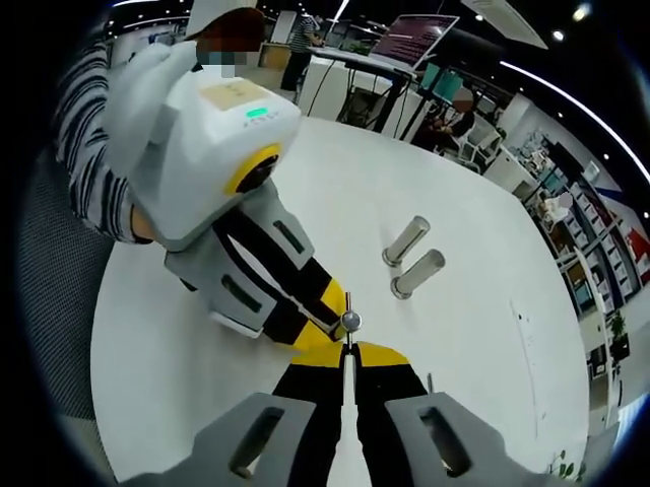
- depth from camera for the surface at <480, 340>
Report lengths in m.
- 0.212 m from the camera.
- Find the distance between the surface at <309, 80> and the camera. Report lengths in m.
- It's 1.411 m away.
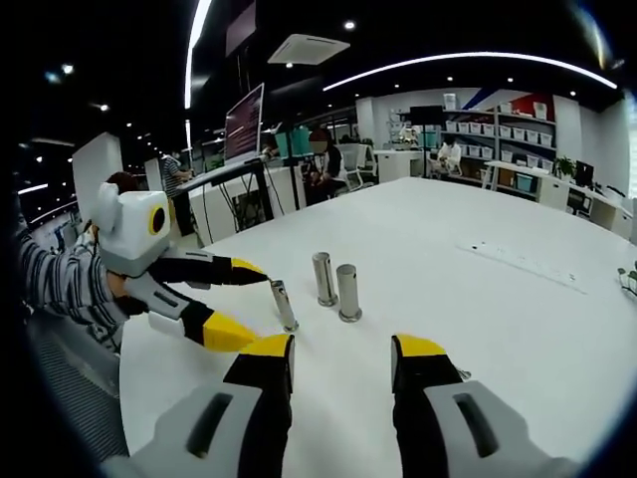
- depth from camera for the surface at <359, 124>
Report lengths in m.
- 5.387 m from the camera.
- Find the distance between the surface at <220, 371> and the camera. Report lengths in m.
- It's 0.164 m away.
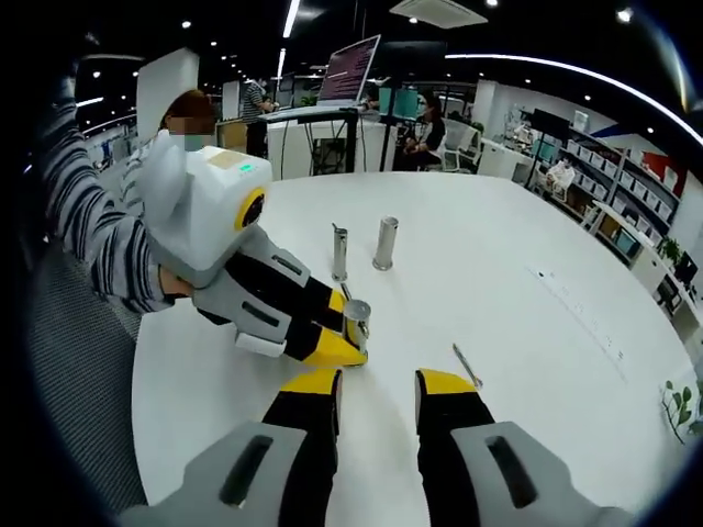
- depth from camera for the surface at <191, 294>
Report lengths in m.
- 0.112 m from the camera.
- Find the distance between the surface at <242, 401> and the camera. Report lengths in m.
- It's 0.146 m away.
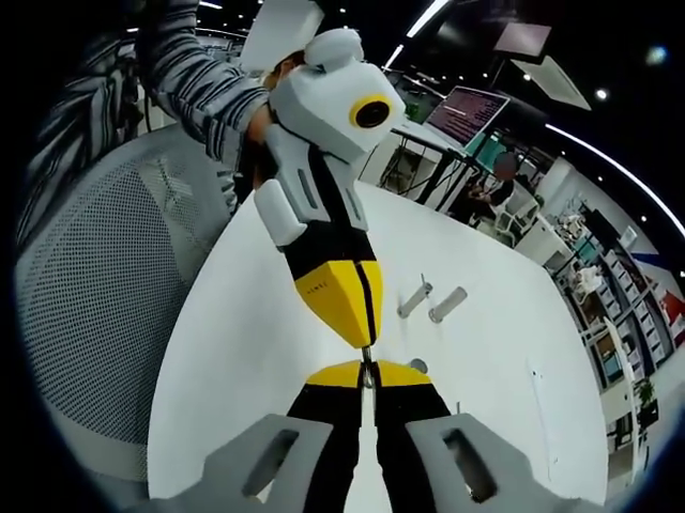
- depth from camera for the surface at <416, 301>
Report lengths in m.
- 0.274 m from the camera.
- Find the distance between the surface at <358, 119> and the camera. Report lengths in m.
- It's 0.117 m away.
